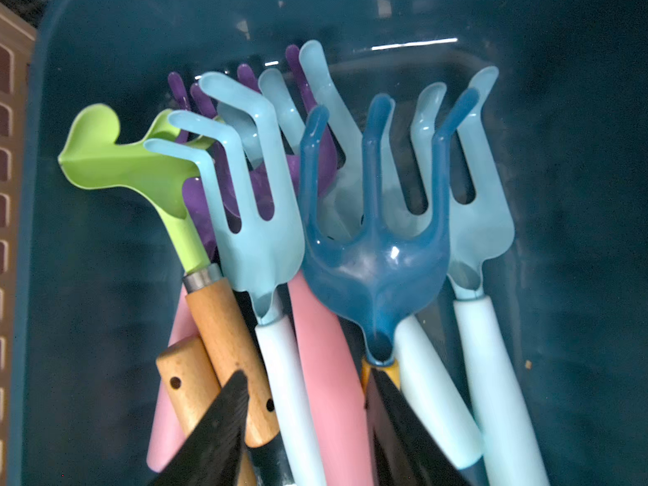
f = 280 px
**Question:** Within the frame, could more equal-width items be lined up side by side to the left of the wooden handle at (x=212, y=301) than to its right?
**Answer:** no

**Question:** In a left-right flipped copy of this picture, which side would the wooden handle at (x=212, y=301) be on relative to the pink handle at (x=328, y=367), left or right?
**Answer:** right

